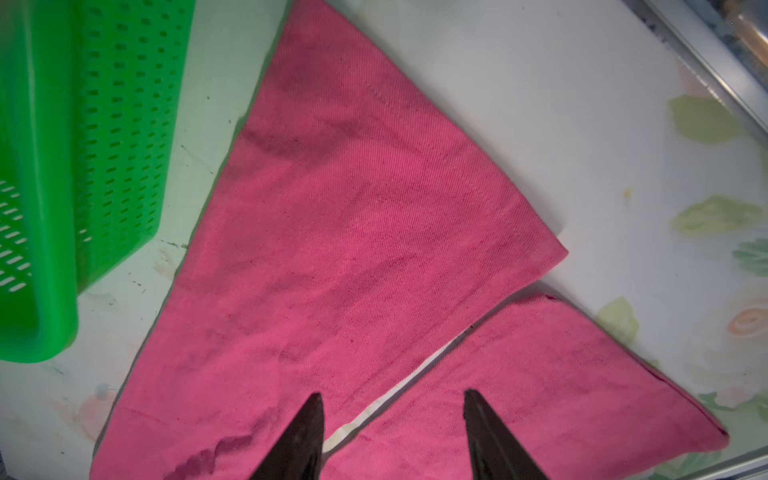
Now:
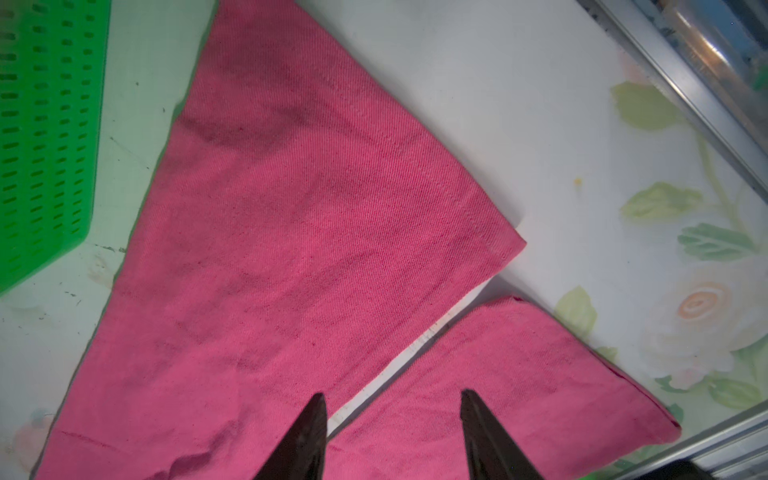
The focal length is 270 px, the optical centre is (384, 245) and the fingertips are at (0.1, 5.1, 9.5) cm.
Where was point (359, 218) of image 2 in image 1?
[401, 224]
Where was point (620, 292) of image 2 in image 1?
[666, 304]
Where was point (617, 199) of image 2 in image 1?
[668, 211]
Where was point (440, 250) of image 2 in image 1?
[479, 256]
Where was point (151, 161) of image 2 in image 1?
[215, 168]
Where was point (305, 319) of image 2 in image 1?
[345, 317]
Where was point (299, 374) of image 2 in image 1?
[336, 368]
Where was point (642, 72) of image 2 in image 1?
[701, 82]
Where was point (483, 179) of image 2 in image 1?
[526, 189]
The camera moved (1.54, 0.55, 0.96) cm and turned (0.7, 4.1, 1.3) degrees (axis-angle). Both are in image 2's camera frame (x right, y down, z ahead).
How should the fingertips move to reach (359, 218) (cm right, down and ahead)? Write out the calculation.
In image 1: (401, 224)
Lens distortion: small
With the camera's turn undone = (401, 224) rotated by (-0.7, -4.1, -1.3) degrees = (381, 227)
Shift in x = 381 − 359 = 22 px
Pixels from centre = 381 − 384 = -3 px
Depth = (focal length × move right − pixels from centre × move ahead) ÷ shift = (270 × 1.54 − (-3) × 0.96) ÷ 22 = (415.8 − (-2.88)) ÷ 22 = 418.68 ÷ 22 = 19.0 cm
Right of the camera = (x − centre x) × depth ÷ focal length = (359 − 384) × 19.0 ÷ 270 = -1.8 cm
Down from the camera = (y − centre y) × depth ÷ focal length = (218 − 245) × 19.0 ÷ 270 = -1.9 cm
Offset = (right, down, depth) − fingertips = (-1.8, -1.9, 19.0) − (0.1, 5.1, 9.5) = (-1.9, -7.0, 9.5) cm
Between the fingers? no
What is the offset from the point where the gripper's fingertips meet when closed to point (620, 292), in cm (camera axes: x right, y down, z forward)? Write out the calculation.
In image 1: (666, 304)
Lens distortion: small
With the camera's turn undone = (666, 304) rotated by (-0.7, -4.1, -1.3) degrees = (630, 298)
Shift in x = 630 − 620 = 10 px
Pixels from centre = 630 − 384 = 246 px
Depth = (focal length × move right − pixels from centre × move ahead) ÷ shift = (270 × 1.54 − 246 × 0.96) ÷ 10 = (415.8 − 236.16) ÷ 10 = 179.64 ÷ 10 = 18.0 cm
Right of the camera ≈ 15.7 cm
Down from the camera ≈ 2.9 cm
Offset = (right, down, depth) − fingertips = (15.7, 2.9, 18.0) − (0.1, 5.1, 9.5) = (15.6, -2.2, 8.5) cm
Between the fingers? no
